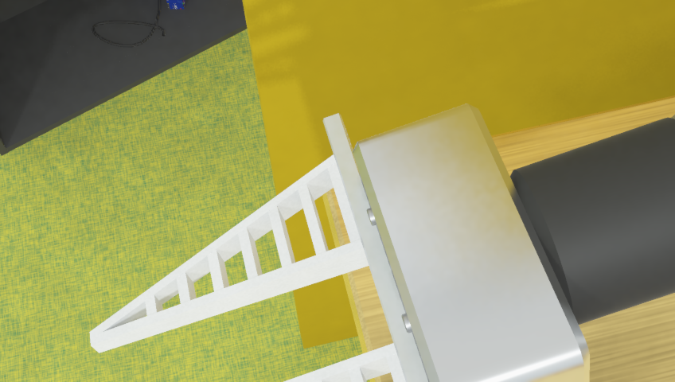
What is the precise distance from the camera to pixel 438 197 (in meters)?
0.239

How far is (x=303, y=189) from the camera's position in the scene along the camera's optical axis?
272 mm

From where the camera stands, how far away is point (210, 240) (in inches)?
53.28

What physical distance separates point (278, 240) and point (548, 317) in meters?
0.086

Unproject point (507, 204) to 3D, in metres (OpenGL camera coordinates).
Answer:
(0.044, -0.004, -0.233)

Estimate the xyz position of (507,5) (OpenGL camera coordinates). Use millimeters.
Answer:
(122, 132, -642)

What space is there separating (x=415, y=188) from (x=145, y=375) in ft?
3.593

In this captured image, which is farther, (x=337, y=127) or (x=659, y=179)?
(x=337, y=127)

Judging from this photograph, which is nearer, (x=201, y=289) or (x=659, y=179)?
(x=659, y=179)

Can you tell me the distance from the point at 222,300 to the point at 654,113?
0.227 m

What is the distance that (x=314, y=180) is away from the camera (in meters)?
0.274

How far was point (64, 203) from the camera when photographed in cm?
138.4

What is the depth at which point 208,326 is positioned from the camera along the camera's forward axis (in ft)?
4.246

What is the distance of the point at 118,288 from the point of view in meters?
1.322

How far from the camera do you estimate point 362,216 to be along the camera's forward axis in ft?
0.855

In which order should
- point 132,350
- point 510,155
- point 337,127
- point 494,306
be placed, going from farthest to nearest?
1. point 132,350
2. point 510,155
3. point 337,127
4. point 494,306

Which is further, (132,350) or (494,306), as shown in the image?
(132,350)

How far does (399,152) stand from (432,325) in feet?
0.176

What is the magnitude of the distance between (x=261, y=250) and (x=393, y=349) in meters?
1.118

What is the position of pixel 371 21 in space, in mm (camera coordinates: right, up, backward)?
(23, 117, -619)

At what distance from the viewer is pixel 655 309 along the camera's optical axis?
1.159ft

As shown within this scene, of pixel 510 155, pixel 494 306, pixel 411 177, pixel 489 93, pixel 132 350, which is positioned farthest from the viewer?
pixel 132 350
